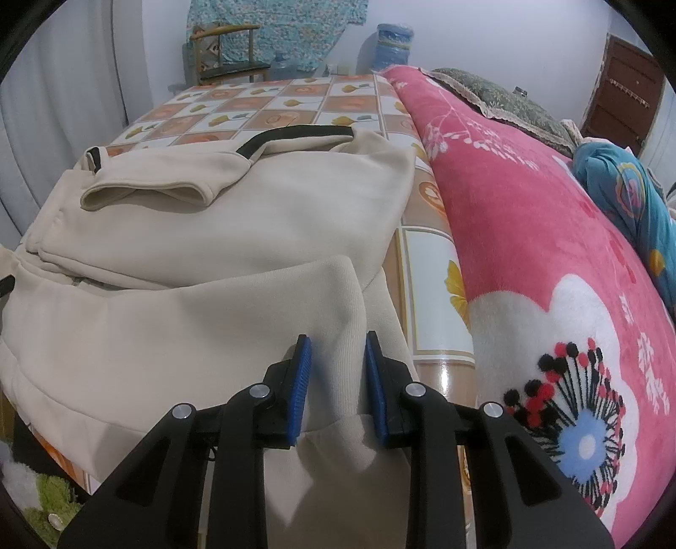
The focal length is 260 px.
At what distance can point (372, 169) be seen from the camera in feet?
0.680

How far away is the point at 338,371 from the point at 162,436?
71 mm

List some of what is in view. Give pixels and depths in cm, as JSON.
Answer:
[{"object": "pink flowered blanket", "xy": [528, 254], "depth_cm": 14.9}]

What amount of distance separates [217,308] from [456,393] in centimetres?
13.0

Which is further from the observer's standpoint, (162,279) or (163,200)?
(163,200)

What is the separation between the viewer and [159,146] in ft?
0.931

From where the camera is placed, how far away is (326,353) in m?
0.111

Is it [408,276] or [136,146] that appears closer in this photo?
[408,276]

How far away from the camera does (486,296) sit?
153 mm

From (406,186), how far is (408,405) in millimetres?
167

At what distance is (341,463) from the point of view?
8.2cm

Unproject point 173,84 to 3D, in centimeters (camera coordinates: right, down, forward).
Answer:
(-118.0, -143.0, 122.7)

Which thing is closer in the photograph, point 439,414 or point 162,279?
point 439,414

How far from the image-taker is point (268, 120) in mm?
328

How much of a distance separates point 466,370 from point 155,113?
66.3 centimetres

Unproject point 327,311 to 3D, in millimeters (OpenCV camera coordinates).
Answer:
(-3, 15, 121)

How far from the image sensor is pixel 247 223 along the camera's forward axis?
0.155 meters

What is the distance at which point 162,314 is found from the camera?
12.4 cm
